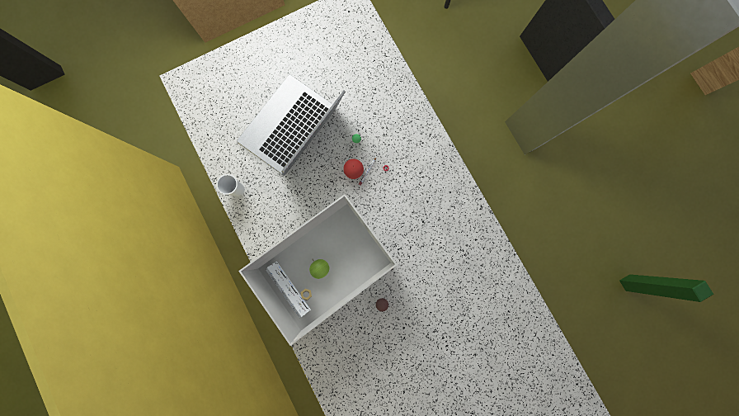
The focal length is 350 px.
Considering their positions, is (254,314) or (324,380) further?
(254,314)

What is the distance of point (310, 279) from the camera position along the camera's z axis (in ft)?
3.865

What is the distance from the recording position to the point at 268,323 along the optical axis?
1.882 meters

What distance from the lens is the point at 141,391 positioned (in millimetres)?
938

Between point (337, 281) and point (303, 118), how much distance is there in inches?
22.81

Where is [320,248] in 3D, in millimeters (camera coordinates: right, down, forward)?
(-167, 139, 1191)

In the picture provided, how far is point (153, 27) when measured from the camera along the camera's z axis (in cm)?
208.5

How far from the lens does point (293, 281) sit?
1176 mm

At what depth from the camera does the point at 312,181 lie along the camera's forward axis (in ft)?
4.013

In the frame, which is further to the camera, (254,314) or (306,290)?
(254,314)

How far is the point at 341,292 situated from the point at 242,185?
495 mm

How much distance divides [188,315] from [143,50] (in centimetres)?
165.6

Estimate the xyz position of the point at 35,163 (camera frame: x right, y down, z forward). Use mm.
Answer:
(-939, -124, 987)

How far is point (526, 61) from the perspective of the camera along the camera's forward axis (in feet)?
6.866

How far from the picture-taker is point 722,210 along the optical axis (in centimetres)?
199.6

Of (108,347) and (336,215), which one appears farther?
(336,215)

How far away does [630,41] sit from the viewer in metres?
1.131

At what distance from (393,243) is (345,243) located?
0.164m

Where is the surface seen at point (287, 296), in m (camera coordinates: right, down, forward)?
(-0.261, 0.282, 1.116)

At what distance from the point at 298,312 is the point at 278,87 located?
78.0 cm

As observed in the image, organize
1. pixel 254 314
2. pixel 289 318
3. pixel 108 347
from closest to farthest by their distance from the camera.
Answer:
1. pixel 108 347
2. pixel 289 318
3. pixel 254 314

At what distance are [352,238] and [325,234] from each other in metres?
0.094

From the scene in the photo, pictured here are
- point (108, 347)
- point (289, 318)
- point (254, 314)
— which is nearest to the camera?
point (108, 347)
